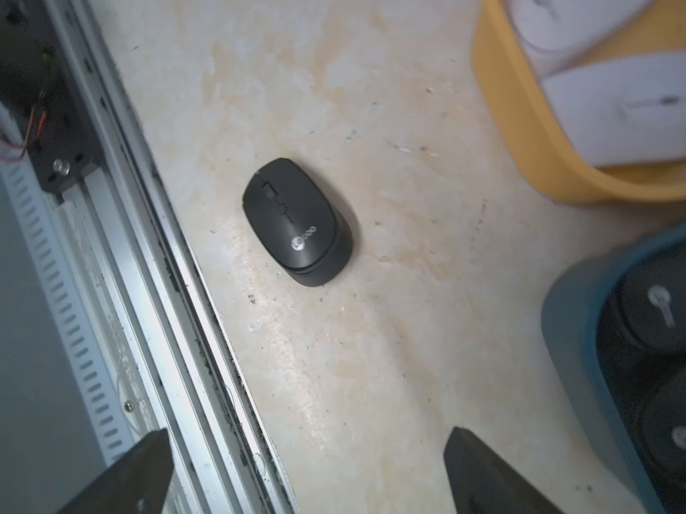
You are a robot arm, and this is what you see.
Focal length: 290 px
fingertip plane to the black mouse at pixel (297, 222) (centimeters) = 13.3
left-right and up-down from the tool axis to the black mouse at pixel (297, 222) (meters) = 0.012 to the left, 0.024 up
